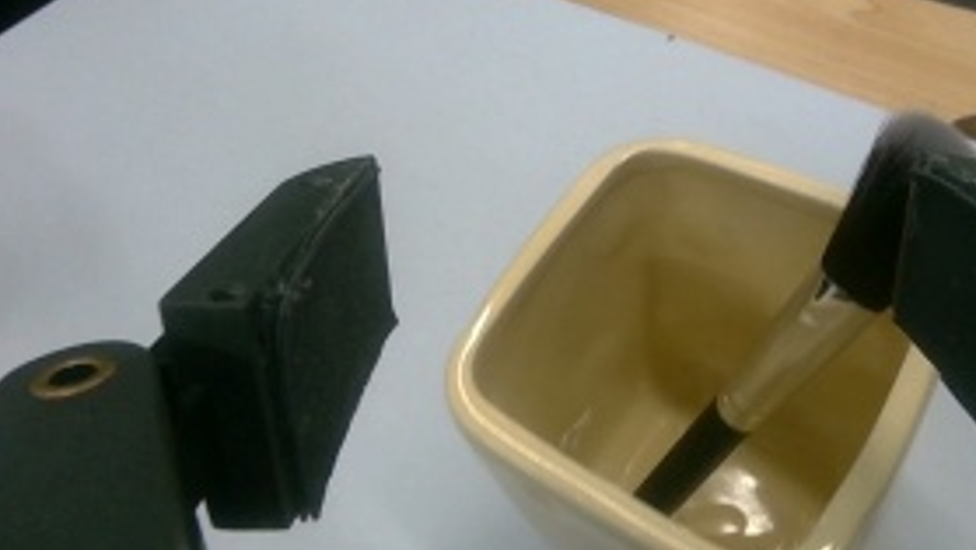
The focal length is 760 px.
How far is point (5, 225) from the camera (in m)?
0.378
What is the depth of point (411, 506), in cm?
25.1
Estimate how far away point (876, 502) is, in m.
0.126
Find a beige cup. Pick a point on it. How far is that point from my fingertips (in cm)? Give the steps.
Where the fingertips would meet: pixel (650, 272), depth: about 11.2 cm
Beige cup: pixel (676, 246), depth: about 20.2 cm
Ahead = object depth - fingertip depth = 20.2 - 11.2 = 9.0 cm
Right of the fingertips: about 1.4 cm
Down from the fingertips: about -0.1 cm
Distance = sqrt(ahead^2 + right^2 + down^2) = sqrt(9.0^2 + 1.4^2 + (-0.1)^2) = 9.1 cm
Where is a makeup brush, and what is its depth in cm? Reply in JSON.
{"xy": [844, 289], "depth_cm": 14.5}
